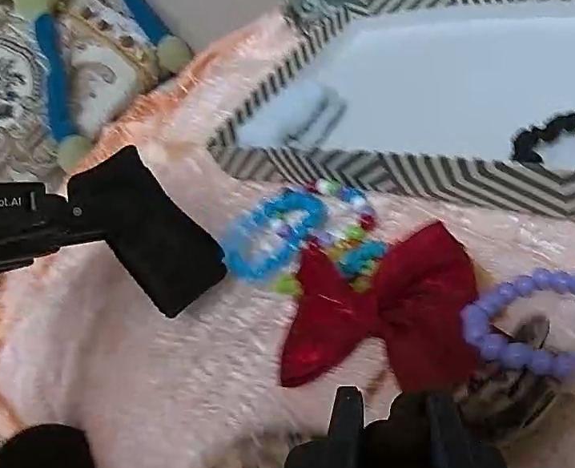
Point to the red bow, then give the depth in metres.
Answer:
(379, 312), 0.211 metres
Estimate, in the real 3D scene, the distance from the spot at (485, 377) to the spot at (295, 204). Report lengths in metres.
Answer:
My estimate is 0.185 metres.
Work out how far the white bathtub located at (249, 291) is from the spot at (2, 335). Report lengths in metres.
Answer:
I can't answer that: there isn't a white bathtub in the photo.
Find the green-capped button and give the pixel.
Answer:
I don't see a green-capped button.
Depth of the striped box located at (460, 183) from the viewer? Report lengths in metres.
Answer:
That's 0.243 metres.
